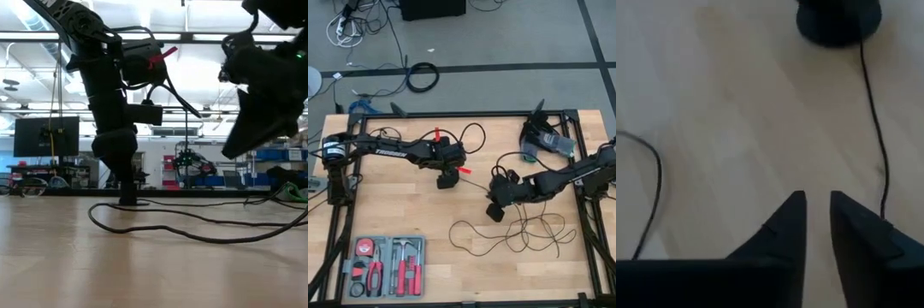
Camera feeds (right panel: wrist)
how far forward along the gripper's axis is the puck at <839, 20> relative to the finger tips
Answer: ~5.4 in
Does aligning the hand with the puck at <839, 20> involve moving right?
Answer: yes
